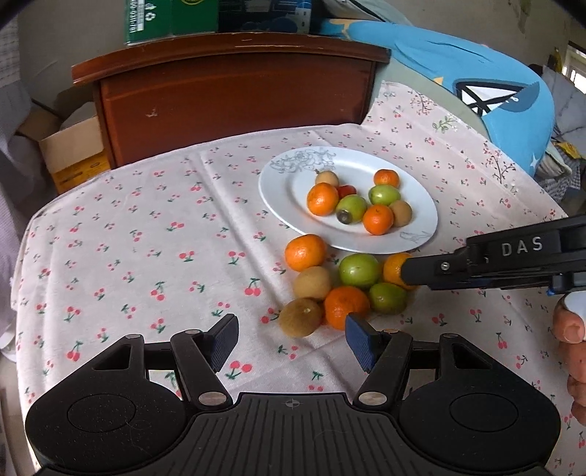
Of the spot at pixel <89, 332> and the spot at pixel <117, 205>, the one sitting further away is the spot at pixel <117, 205>.
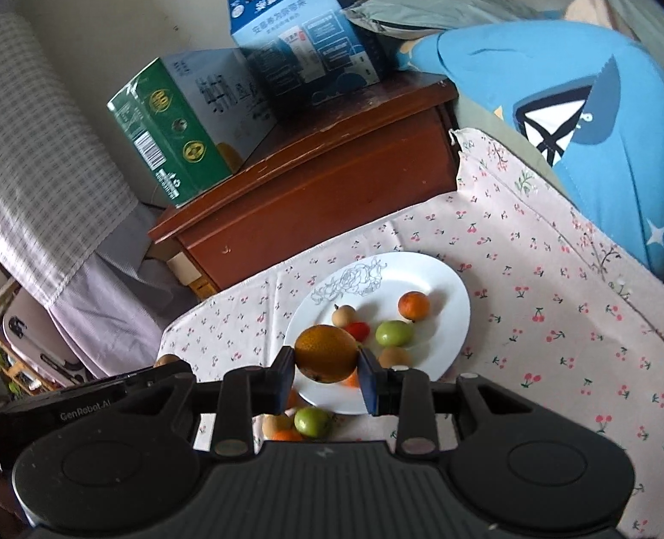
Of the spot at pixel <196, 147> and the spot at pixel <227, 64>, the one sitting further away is the spot at pixel <227, 64>.
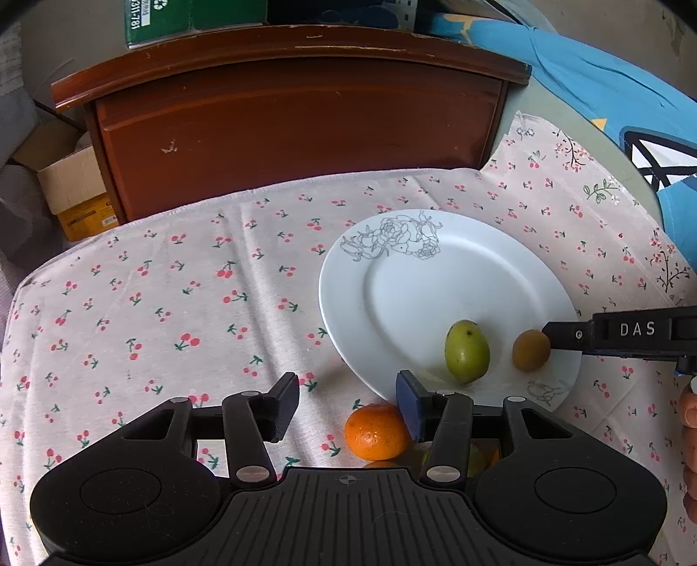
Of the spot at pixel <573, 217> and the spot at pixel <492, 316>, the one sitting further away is the spot at pixel <573, 217>.
